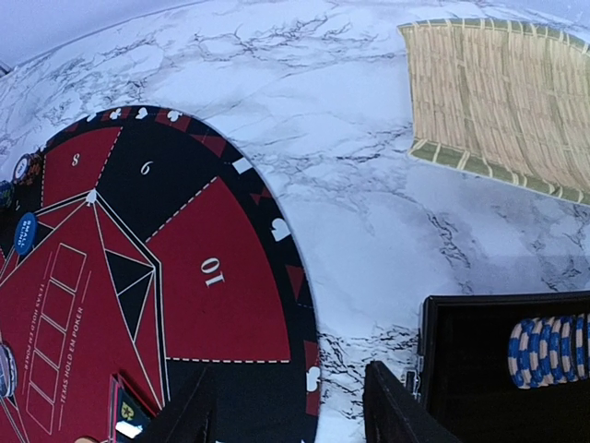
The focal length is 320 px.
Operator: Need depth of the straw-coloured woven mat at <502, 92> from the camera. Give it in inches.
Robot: approximately 7.6 inches
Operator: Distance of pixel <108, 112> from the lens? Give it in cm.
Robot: approximately 29.6 centimeters
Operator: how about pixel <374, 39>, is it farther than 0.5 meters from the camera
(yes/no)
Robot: no
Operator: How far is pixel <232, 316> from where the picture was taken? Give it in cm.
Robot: approximately 19.6 centimeters
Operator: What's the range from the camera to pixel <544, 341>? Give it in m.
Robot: approximately 0.123 meters
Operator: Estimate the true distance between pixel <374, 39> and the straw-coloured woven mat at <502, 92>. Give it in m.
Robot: approximately 0.121 meters
